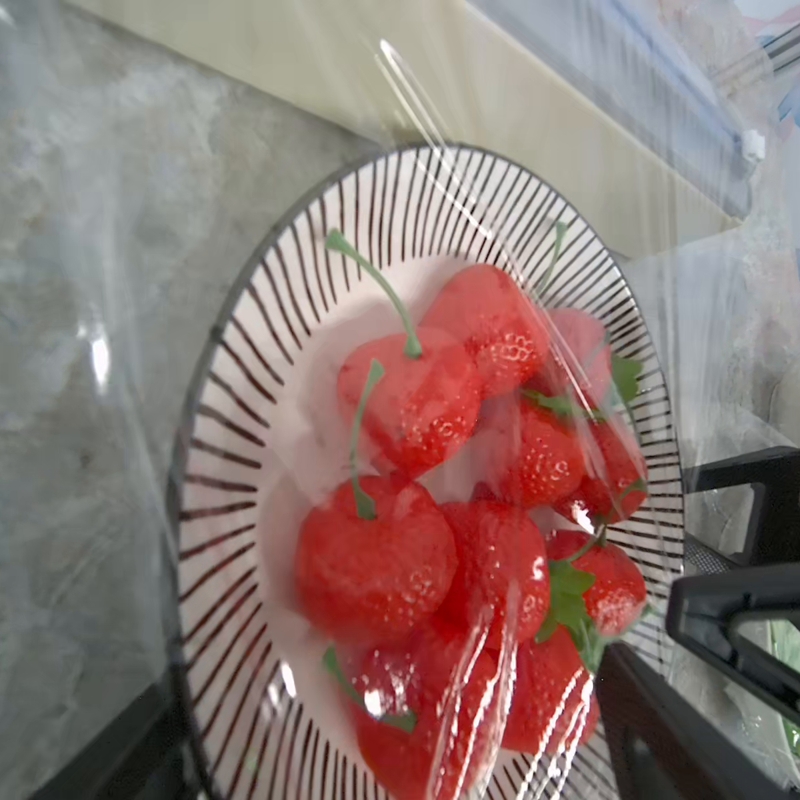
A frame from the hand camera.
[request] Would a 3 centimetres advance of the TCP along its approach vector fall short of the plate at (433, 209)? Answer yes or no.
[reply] Yes.
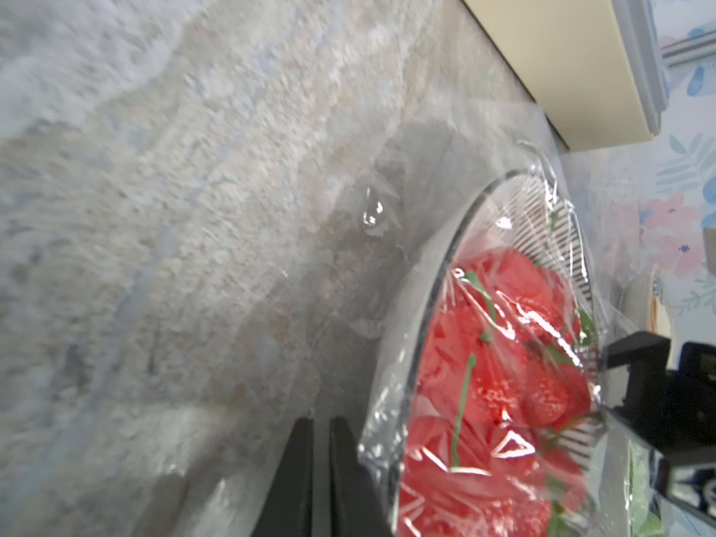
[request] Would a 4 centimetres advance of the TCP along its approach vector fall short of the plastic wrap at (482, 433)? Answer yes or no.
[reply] No.
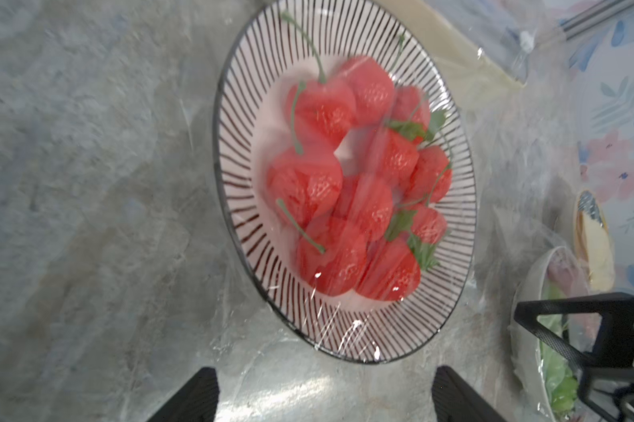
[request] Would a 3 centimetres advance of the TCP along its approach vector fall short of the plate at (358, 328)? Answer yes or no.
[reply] Yes.
